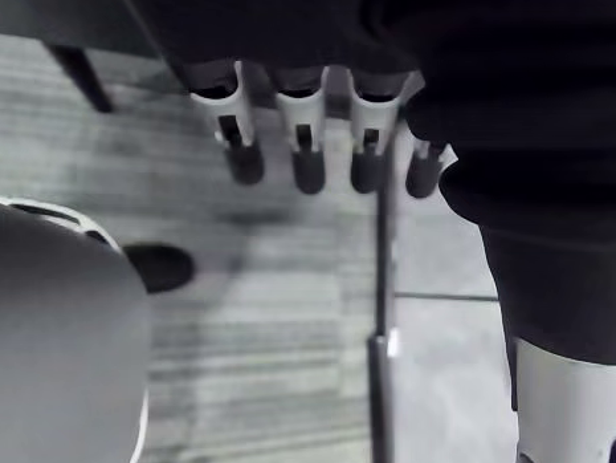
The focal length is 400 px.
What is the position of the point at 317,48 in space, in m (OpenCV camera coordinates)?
(0.002, -0.039, 0.090)

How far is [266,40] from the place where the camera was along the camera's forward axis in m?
0.093

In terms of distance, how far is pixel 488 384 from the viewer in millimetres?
430

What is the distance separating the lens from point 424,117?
0.229 feet

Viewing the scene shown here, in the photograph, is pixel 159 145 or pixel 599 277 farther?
pixel 159 145

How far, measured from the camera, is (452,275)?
1.644 ft

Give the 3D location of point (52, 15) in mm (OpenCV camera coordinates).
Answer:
(-193, -162, 341)

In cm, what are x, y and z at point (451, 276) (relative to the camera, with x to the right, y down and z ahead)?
(18.6, 5.9, 50.4)

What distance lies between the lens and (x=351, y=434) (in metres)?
0.646

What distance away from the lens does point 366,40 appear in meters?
0.079

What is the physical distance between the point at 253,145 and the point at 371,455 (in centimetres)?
65.0

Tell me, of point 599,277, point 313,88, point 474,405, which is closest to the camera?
point 599,277

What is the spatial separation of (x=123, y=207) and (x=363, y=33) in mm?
571

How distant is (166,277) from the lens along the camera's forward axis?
1.858 ft

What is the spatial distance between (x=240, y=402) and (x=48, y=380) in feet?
1.688

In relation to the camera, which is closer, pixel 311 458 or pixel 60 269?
pixel 60 269

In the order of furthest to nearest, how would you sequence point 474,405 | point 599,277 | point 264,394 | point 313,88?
point 264,394
point 474,405
point 313,88
point 599,277

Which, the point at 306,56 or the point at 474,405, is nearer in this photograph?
the point at 306,56

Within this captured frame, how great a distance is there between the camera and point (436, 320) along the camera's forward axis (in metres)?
0.528

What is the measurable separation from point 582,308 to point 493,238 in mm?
19

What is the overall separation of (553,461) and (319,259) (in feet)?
1.901

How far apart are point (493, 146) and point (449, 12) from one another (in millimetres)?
20

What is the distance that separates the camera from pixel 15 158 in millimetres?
558
